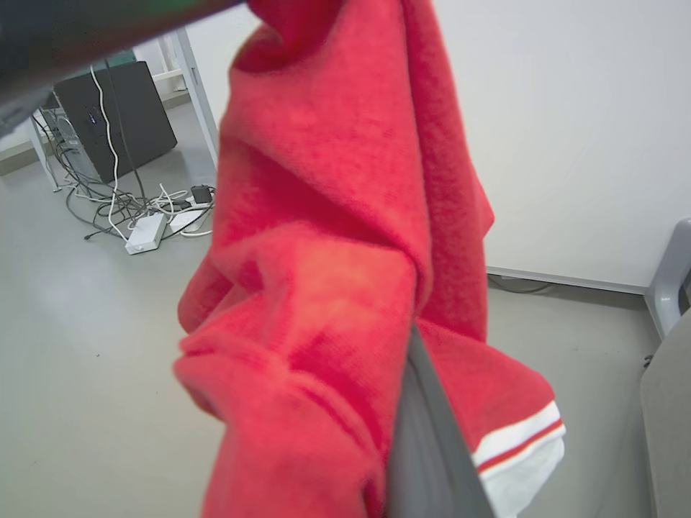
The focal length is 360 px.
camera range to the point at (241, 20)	66 cm
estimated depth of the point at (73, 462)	62 cm
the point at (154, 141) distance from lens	191 cm
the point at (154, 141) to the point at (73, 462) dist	171 cm
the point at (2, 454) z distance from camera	65 cm
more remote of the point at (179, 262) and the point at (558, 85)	The point at (179, 262)
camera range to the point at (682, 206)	53 cm
